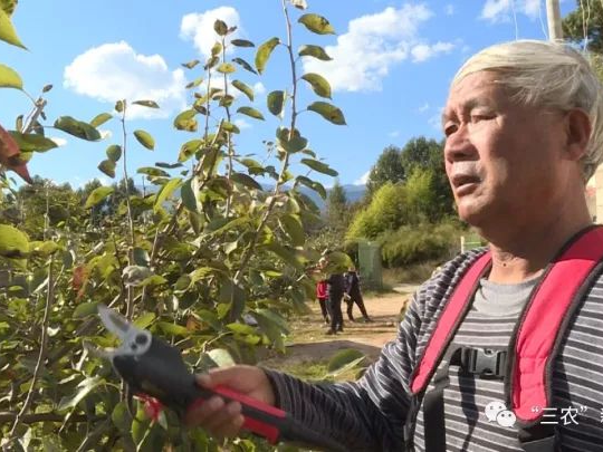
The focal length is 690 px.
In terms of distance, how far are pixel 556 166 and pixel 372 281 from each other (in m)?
25.2

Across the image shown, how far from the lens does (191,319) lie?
1.70 m

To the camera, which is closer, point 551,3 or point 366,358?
point 366,358

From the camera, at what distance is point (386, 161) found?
2497 inches

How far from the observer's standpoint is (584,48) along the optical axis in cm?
154

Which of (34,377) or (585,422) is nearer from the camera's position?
(585,422)

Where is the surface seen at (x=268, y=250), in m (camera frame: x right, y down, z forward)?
(-0.09, 0.07, 1.93)

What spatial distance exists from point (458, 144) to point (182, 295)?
0.86 meters

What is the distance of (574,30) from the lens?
27583mm

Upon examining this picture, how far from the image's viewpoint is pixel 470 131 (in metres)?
1.25

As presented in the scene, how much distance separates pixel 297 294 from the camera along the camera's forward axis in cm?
222

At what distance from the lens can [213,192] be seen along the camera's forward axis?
1.94 m

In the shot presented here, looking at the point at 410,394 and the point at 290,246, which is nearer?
the point at 410,394

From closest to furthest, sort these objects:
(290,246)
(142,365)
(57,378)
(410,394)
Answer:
(142,365), (410,394), (57,378), (290,246)

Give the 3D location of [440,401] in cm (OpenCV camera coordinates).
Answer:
(24, 30, 119)

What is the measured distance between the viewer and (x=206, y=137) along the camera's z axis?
2044 mm

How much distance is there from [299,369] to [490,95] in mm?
8504

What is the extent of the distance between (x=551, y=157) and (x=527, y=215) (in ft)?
0.35

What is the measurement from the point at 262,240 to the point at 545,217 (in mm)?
885

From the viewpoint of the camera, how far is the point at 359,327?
49.7 feet

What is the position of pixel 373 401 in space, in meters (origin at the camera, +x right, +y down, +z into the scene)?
(0.15, 0.37, 1.48)

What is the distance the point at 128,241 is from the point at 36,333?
38 cm

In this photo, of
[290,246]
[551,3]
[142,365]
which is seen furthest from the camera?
[551,3]
